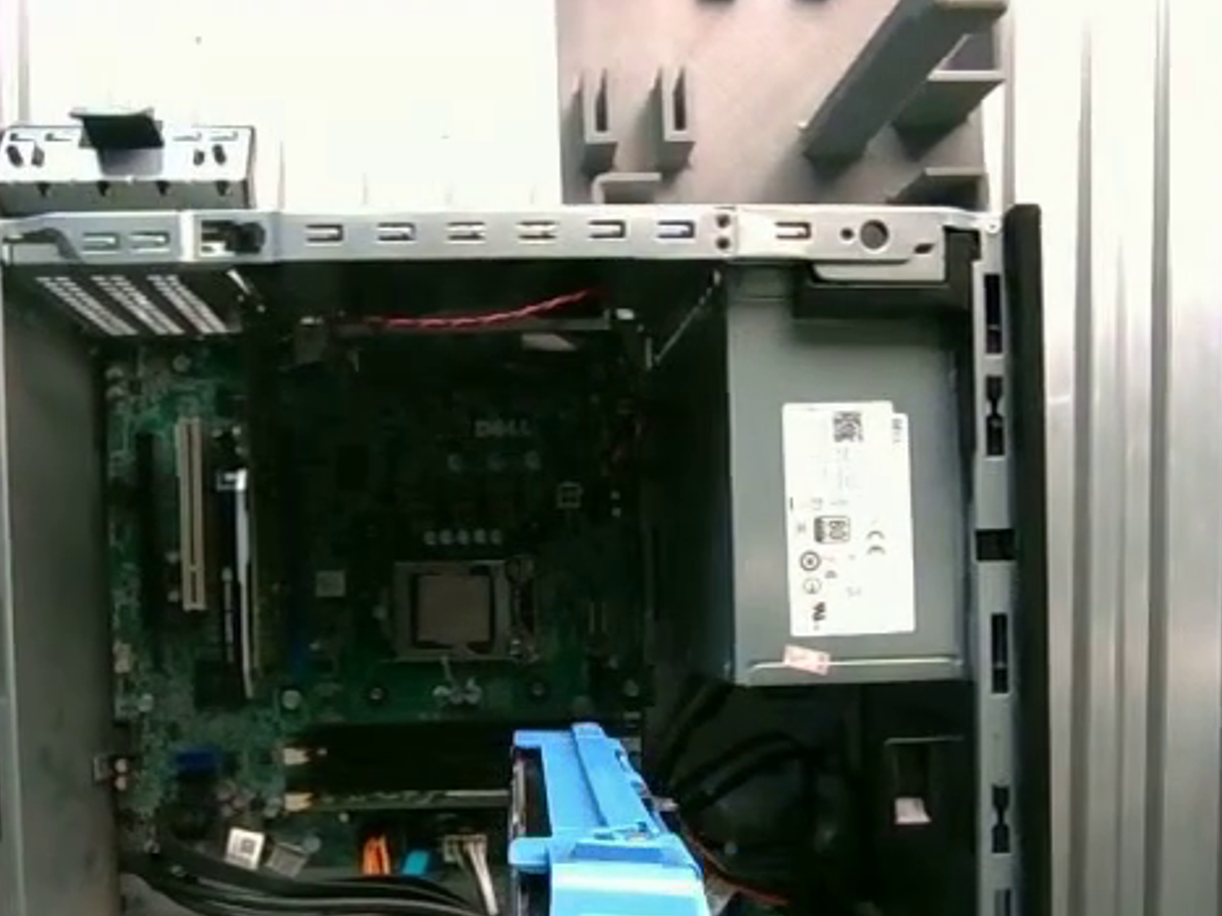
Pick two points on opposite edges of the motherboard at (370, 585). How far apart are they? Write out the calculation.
Real size ≈ 24.3 cm
Edge pixels: (111, 592), (642, 578)
Apparent size = √((642 − 111)² + (592 − 578)²) = 531 px
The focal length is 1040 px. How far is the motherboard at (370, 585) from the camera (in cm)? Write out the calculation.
Depth = focal length × real size ÷ apparent size = 1040 × 24.3 ÷ 531 = 47.6 cm
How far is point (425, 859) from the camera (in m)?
0.45
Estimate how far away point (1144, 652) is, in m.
0.52
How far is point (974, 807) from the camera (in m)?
0.34
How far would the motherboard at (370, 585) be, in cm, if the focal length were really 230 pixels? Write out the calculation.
Depth = focal length × real size ÷ apparent size = 230 × 24.3 ÷ 531 = 10.5 cm
